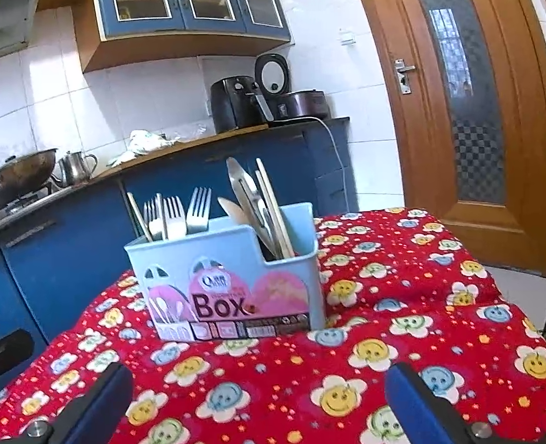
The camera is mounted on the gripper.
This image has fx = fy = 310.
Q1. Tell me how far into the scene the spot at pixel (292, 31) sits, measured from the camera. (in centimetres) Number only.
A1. 156

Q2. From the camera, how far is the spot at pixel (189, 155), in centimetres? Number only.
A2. 92

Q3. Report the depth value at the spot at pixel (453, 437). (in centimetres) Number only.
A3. 5

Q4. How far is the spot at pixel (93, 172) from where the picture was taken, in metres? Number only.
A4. 1.13

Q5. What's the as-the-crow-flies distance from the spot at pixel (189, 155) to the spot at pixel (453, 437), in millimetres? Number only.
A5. 959

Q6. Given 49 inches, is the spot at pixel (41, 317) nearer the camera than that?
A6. Yes

